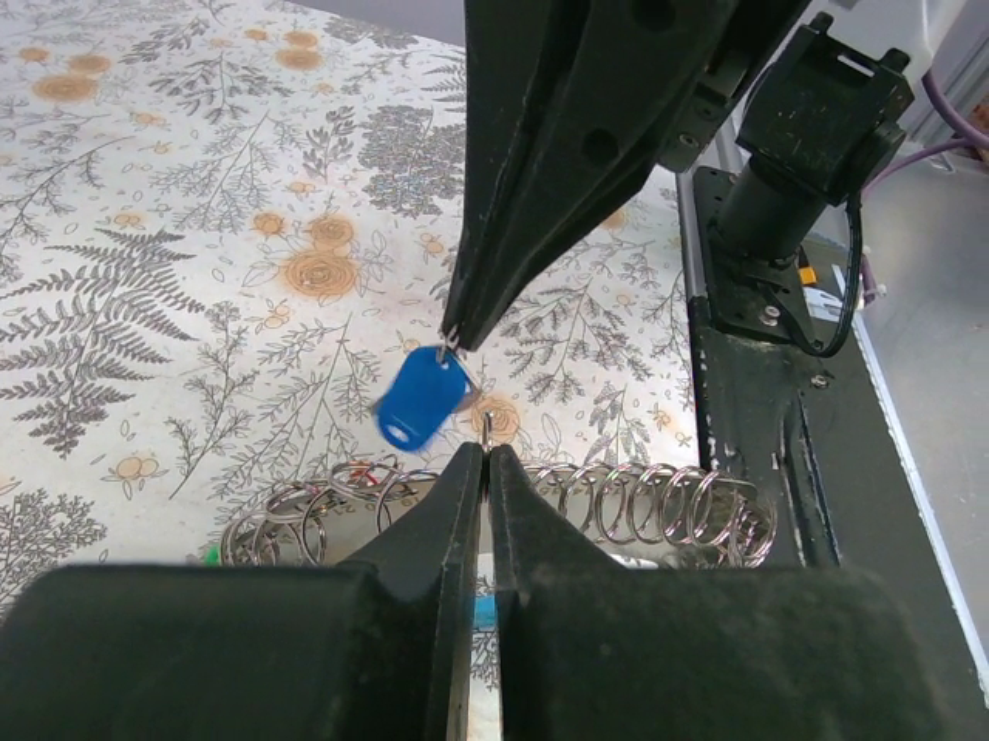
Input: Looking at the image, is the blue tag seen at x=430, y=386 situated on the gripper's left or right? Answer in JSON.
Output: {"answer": "left"}
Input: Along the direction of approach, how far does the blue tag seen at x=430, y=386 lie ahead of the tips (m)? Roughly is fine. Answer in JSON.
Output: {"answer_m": 0.04}
